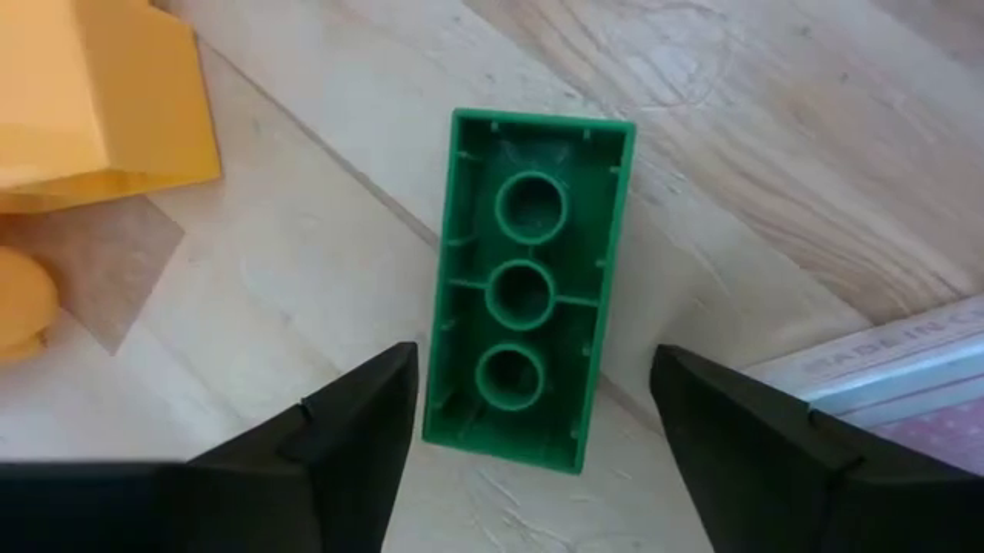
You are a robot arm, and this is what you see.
Move the jaws to point at the green brick at <528, 284>: how far each way? I need it in cm. 0.4 cm to the left and 2.1 cm up should do it.
